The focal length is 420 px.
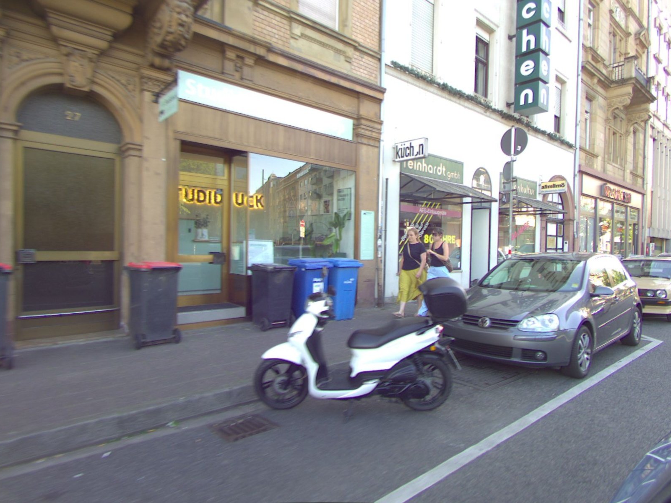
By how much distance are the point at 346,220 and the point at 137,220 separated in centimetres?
428

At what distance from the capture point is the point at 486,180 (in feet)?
41.2

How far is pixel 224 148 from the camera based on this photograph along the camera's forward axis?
714 cm

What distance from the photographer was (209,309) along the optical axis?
6487 mm

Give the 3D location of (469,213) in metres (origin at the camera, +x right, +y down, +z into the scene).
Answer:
(3.69, -1.02, 11.57)

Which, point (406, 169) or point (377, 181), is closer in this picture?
point (377, 181)

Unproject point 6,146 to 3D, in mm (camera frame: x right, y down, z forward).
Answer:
(-3879, -1199, 4806)

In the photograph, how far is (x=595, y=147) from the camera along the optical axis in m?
18.0

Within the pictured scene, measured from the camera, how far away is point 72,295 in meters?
5.57

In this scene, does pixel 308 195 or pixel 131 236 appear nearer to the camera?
pixel 131 236

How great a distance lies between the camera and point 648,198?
23934 mm

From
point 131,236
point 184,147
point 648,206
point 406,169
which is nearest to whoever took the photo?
point 131,236

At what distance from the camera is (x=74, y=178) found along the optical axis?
5.53 meters

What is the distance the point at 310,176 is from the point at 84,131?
18.5 ft

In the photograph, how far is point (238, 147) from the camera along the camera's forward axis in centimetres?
678

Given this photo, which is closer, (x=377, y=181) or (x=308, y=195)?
(x=377, y=181)

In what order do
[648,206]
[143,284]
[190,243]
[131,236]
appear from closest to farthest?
[143,284] → [131,236] → [190,243] → [648,206]

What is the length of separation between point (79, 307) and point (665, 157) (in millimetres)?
33100

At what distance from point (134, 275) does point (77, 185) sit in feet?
4.86

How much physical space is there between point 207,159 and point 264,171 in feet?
5.31

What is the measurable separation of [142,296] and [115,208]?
56.7 inches

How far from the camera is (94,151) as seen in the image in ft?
18.6

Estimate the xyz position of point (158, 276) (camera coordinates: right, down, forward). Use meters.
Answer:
(-2.26, 0.31, 5.27)
